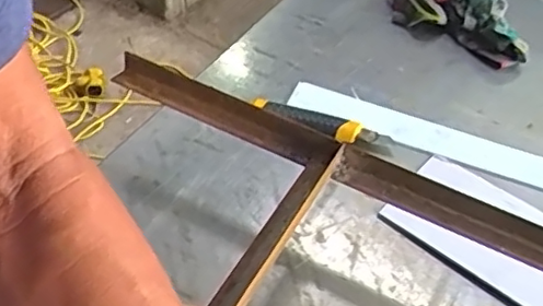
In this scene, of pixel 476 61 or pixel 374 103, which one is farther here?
pixel 476 61

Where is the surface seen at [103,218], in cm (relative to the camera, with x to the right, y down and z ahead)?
(-7.4, 2.9, 29.4)

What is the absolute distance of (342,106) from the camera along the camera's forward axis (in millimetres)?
812

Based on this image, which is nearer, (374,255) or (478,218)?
(478,218)

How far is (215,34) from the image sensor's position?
2303 mm

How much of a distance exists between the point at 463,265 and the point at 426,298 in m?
0.053

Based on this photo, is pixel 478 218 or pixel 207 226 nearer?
pixel 478 218

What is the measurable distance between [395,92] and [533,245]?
282mm

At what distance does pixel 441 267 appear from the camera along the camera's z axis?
62.4 cm

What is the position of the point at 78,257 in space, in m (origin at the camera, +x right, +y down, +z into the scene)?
(-0.081, 0.044, 0.280)

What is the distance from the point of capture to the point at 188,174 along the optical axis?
68.8cm

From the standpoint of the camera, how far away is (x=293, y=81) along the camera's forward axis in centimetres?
80.7

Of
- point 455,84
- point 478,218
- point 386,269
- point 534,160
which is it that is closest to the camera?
point 478,218

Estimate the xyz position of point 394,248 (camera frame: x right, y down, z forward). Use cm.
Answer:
(11.7, 9.1, 62.9)

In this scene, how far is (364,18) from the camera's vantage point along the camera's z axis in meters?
0.949

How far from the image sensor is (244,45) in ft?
2.787

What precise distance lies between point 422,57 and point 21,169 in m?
0.687

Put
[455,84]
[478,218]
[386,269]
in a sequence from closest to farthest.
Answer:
[478,218] → [386,269] → [455,84]

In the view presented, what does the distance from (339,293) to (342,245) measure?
0.152ft

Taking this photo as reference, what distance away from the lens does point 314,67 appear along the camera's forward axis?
32.12 inches

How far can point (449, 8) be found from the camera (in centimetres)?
88.9

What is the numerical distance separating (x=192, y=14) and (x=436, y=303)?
1.932 m
